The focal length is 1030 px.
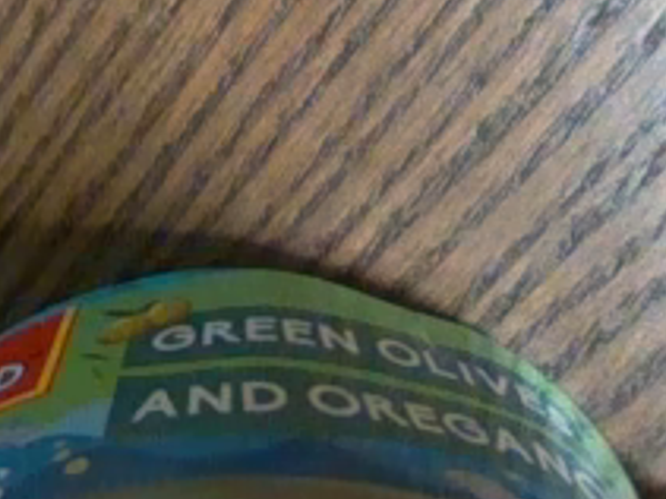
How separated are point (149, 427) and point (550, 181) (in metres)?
0.039

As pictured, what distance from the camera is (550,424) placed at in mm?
84

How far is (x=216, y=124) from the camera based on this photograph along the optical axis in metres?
0.081

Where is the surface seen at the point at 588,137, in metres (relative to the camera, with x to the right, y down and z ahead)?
(0.020, -0.009, 0.083)

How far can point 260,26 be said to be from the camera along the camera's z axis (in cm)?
7.8

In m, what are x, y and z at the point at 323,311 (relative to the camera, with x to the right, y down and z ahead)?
(-0.001, 0.005, 0.080)

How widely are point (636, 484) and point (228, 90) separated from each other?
0.171ft

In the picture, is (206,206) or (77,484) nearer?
(77,484)

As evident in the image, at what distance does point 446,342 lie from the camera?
0.275 ft

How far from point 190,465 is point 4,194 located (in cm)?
3.3

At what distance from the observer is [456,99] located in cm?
8.1

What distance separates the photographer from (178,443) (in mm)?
63

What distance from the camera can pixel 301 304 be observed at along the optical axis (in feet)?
0.263

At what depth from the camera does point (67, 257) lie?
0.084 meters

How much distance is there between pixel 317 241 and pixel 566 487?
0.027m

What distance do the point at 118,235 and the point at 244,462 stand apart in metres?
0.029

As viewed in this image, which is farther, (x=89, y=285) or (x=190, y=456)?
(x=89, y=285)

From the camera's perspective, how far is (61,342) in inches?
2.96

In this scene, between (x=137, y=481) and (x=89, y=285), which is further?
(x=89, y=285)

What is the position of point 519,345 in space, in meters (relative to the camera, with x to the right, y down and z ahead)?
(0.016, 0.008, 0.090)

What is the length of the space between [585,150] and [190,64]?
0.105ft
